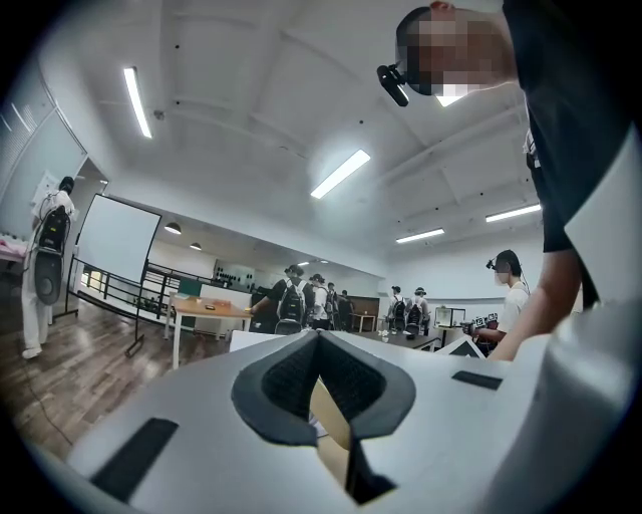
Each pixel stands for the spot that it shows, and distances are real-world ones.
Pixel column 380, row 237 and pixel column 209, row 307 sit about 5.03 metres from each other.
When pixel column 375, row 151 and pixel column 409, row 344 are compared by camera distance, the farther is pixel column 375, row 151.
Seen from the camera, of pixel column 380, row 237 and pixel column 330, row 276 the further one is pixel column 330, row 276.
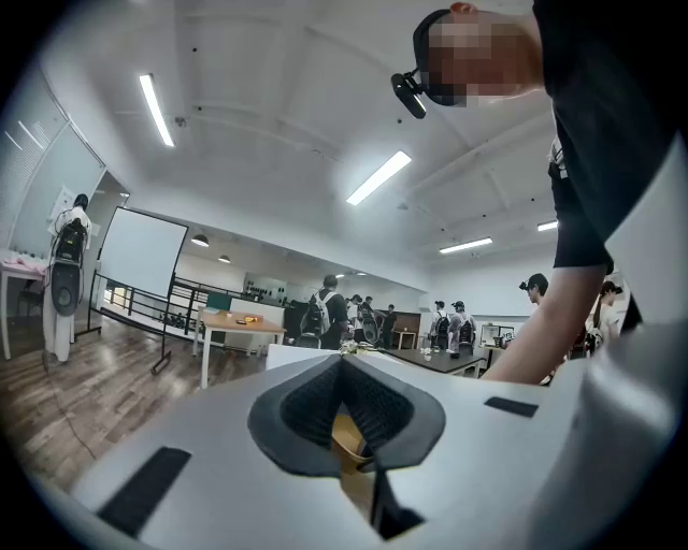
Pixel column 281, row 286 and pixel column 254, row 344 sit about 4.96 metres from each other.
When pixel column 287, row 223 and pixel column 340, row 169 are compared by camera distance, the farther is pixel column 287, row 223.
Seen from the camera, of pixel column 220, row 276 and pixel column 281, row 286 the further one is pixel column 281, row 286.
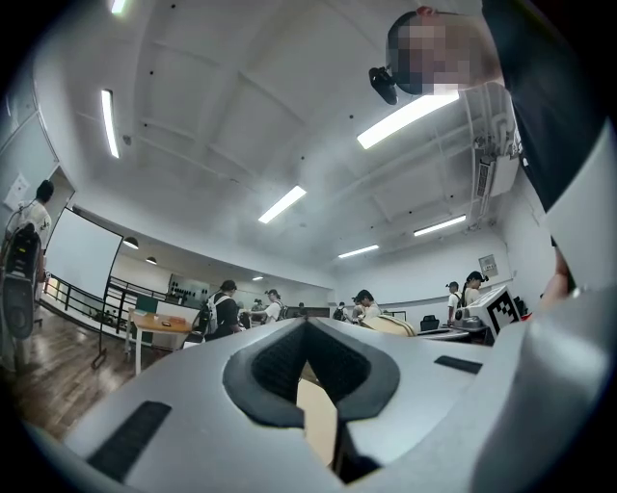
Pixel column 442, row 245 and pixel column 308, row 134 sit about 4.84 metres from each other.
When pixel column 298, row 287 and pixel column 181, row 166 are compared by camera distance, the farther is pixel column 298, row 287.
Seen from the camera, of pixel column 308, row 134 and pixel column 442, row 245 the further one is pixel column 442, row 245.
